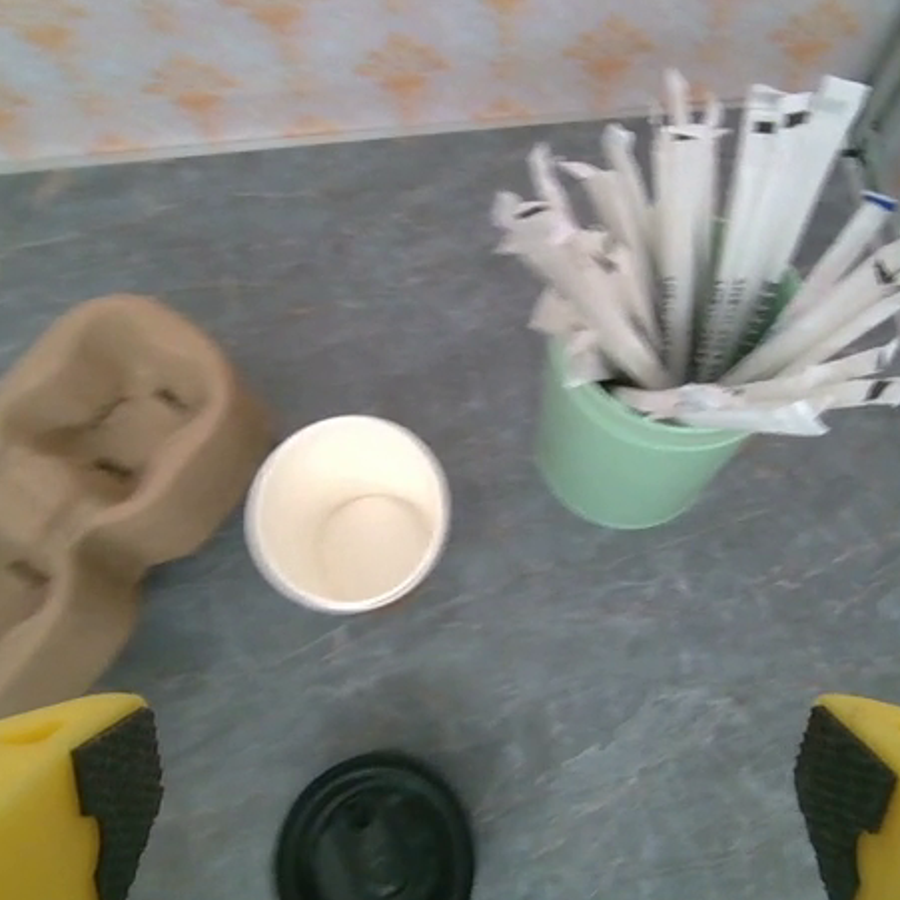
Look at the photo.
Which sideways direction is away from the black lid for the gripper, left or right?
right
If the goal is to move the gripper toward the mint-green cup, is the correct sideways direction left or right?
right
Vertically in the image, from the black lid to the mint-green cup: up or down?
up
